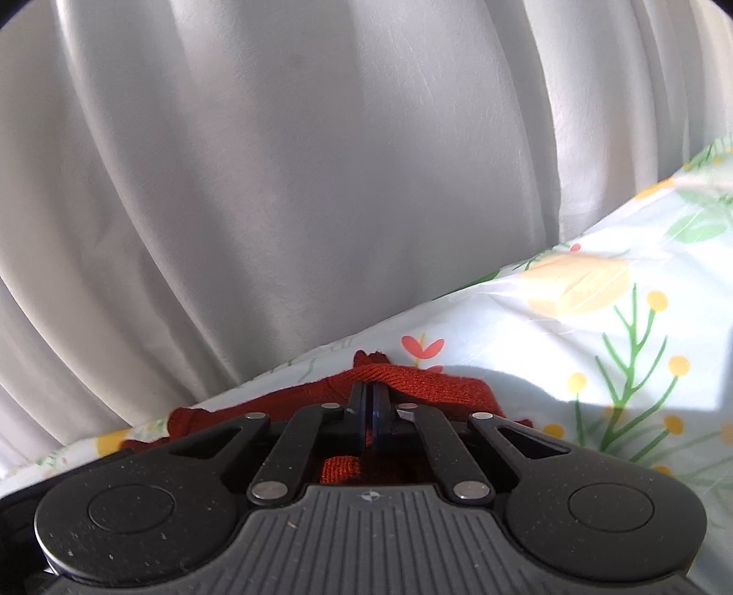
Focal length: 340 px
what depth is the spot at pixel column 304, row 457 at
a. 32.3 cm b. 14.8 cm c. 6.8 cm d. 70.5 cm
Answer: c
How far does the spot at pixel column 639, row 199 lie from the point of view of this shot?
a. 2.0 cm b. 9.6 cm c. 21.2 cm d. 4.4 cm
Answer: c
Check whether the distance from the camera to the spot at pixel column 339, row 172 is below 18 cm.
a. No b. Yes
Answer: a
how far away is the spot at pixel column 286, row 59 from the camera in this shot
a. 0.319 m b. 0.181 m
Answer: b
